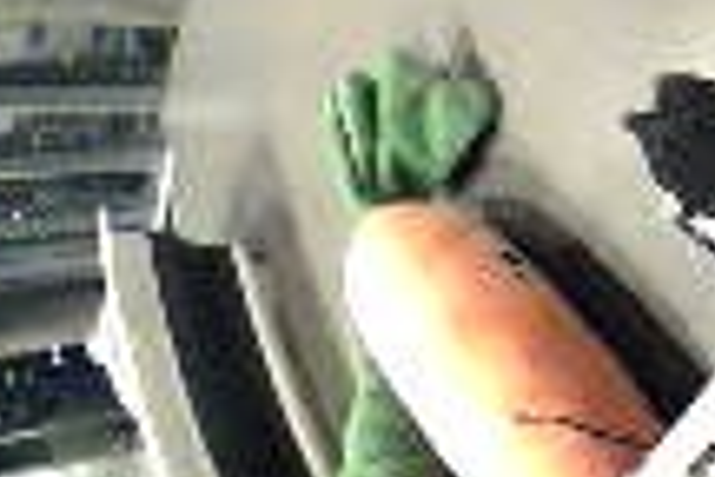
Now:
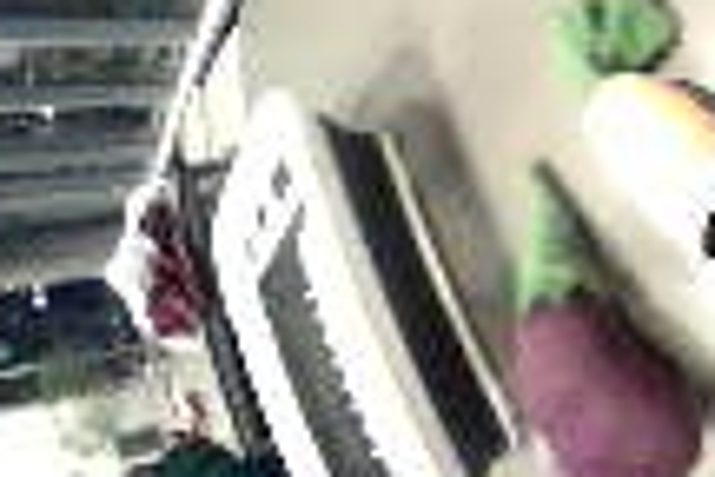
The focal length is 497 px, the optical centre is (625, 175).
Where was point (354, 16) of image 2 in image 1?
[228, 99]
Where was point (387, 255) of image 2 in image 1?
[227, 407]
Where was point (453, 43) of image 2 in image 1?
[293, 134]
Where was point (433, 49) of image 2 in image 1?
[281, 149]
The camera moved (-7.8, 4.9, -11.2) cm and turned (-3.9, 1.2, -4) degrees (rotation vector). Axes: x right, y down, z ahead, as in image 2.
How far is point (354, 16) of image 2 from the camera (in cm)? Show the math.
Match in image 1: (228, 99)
Lens distortion: too large to triangulate
Depth by eye ≈ 48.2 cm
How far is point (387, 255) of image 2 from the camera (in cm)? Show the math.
Match in image 1: (227, 407)
Lens distortion: too large to triangulate
Depth by eye ≈ 35.2 cm
